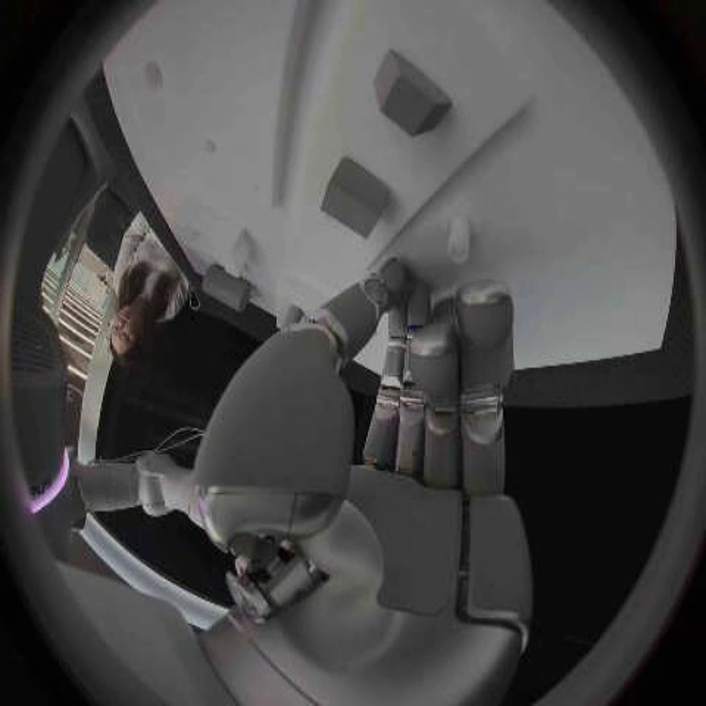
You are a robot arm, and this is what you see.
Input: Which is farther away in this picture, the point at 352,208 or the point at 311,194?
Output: It's the point at 311,194.
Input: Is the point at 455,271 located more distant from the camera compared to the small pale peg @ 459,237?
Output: yes
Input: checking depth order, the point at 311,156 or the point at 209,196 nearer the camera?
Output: The point at 311,156.
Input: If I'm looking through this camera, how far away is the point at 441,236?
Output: The camera is 3.3 inches from the point at 441,236.
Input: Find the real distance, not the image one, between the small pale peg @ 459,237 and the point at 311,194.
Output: About 2.7 inches.
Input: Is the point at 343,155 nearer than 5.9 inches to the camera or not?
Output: yes
